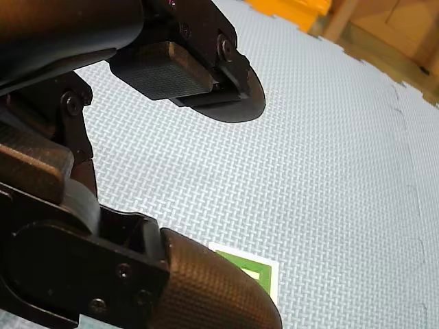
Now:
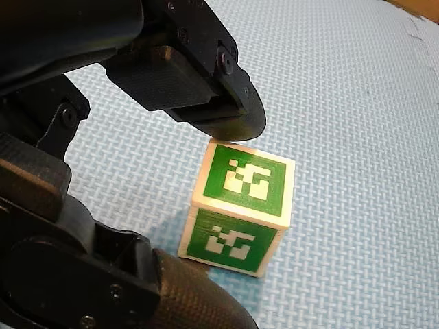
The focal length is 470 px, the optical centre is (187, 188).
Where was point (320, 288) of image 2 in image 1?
out of view
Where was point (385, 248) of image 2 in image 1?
[357, 323]
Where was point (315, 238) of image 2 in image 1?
[301, 313]
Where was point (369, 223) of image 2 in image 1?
[346, 300]
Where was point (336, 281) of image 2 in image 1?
out of view
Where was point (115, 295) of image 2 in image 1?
on the gripper
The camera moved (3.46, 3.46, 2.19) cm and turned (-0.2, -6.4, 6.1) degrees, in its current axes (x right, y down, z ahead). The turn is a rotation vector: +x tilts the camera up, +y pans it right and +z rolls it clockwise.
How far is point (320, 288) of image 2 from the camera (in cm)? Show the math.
Match in image 1: out of view, so can't triangulate
Depth by eye ≈ 18.3 cm
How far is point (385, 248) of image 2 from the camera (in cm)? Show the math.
Match in image 1: (357, 323)
Lens distortion: too large to triangulate
Depth by eye ≈ 20.3 cm
